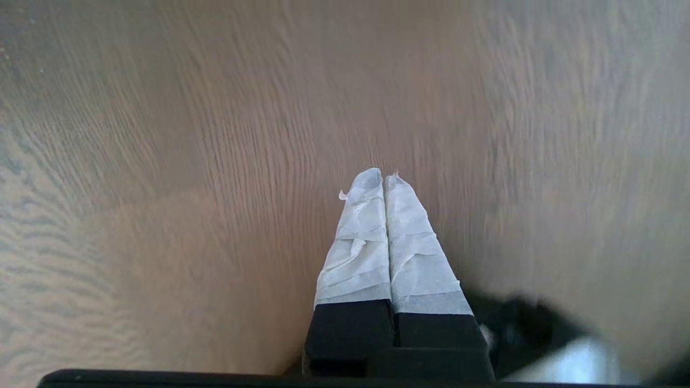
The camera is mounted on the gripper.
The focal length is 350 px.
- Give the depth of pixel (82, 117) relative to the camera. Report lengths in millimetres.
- ~333 mm.
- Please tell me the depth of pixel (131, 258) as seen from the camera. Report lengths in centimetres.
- ~39 cm.
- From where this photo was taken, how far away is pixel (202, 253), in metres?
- ~0.42 m.
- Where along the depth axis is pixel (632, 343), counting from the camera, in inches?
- ~38 in.
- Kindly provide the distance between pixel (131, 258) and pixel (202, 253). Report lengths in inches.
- ~3 in.
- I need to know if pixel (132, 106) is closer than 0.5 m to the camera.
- Yes.
